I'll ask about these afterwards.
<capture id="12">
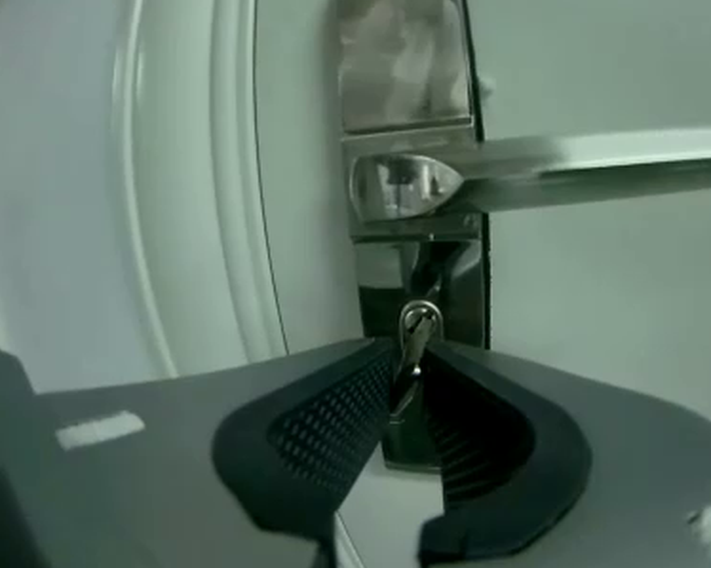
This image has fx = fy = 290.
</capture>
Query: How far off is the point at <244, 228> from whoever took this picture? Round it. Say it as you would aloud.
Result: Seventeen centimetres
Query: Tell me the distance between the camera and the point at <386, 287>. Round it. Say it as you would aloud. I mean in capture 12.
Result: Fourteen centimetres
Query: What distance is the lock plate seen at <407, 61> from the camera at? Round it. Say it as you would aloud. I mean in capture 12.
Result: Ten centimetres
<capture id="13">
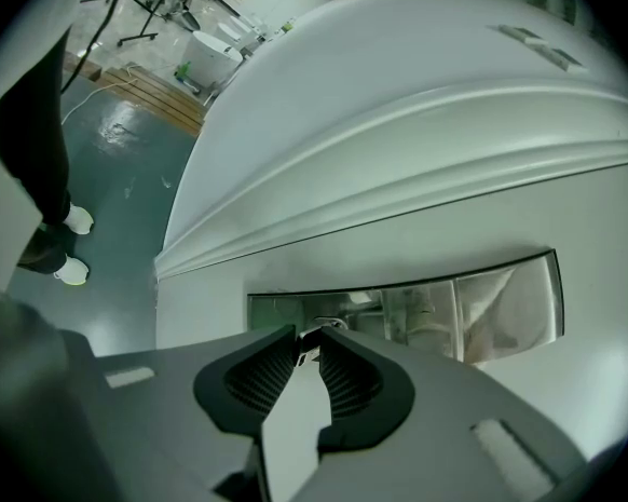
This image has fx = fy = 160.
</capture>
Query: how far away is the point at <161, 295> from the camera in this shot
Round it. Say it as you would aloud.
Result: Fifty-three centimetres
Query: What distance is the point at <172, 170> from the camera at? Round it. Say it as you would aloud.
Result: Sixty-eight centimetres
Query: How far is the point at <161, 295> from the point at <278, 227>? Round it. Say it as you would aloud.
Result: Seventy-three centimetres
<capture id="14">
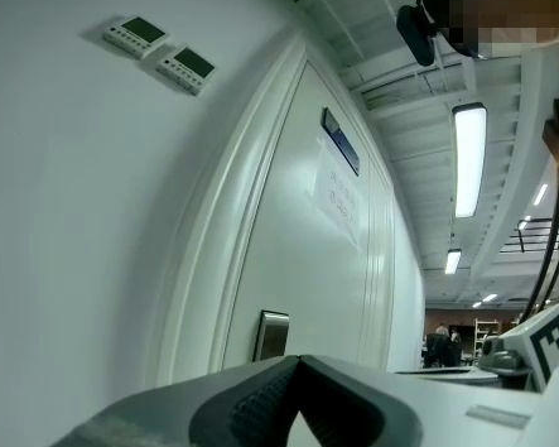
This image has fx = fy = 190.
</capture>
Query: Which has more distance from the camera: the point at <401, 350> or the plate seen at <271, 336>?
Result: The point at <401, 350>
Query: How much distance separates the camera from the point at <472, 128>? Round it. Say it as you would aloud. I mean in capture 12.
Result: Ten centimetres
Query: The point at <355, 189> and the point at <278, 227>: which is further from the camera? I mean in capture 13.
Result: The point at <278, 227>
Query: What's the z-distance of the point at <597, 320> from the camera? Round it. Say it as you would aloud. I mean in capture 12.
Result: Twelve centimetres
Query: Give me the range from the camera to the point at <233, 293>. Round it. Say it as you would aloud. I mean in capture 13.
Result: Twenty-three centimetres
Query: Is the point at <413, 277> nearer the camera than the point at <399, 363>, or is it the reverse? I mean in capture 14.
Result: The point at <399, 363>
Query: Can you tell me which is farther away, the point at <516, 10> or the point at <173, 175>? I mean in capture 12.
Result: The point at <173, 175>
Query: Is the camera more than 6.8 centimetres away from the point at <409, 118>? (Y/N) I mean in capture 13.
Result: Y
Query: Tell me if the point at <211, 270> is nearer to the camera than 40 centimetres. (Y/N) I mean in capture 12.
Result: Y
